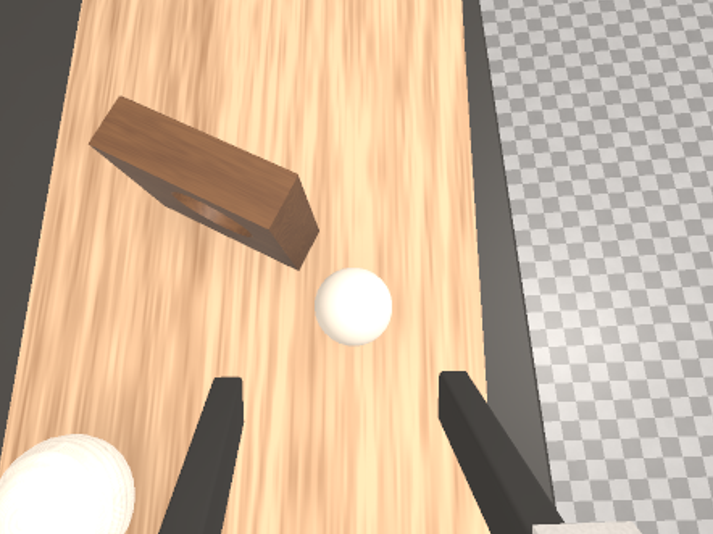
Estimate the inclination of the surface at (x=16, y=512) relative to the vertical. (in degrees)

80 deg

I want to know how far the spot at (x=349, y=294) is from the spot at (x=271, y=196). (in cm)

7.2 cm

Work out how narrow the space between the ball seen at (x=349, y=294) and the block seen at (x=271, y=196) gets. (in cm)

2.0 cm

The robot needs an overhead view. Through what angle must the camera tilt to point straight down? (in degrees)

12 deg

